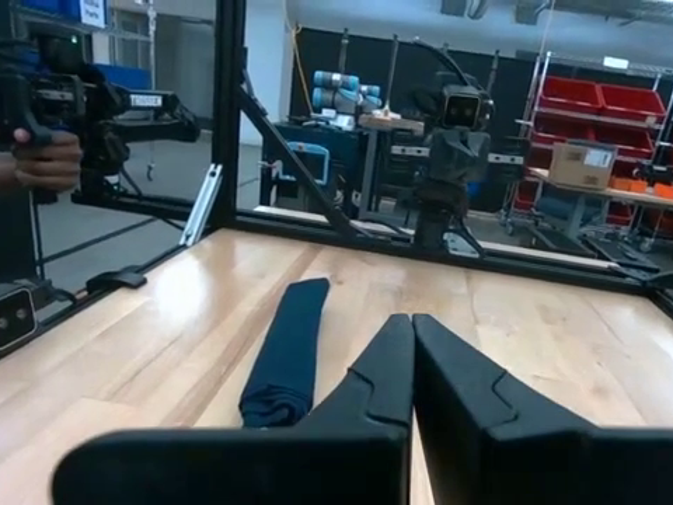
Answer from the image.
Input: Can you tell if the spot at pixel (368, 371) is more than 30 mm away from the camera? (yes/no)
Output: Yes.
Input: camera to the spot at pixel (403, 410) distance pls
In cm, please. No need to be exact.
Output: 6 cm.
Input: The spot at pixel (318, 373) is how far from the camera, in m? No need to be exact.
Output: 0.41 m.
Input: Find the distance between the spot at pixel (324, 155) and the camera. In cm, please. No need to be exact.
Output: 236 cm.
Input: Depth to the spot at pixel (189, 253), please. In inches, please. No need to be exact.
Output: 25 in.
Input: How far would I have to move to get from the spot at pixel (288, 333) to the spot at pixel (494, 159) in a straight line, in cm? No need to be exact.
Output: 37 cm.
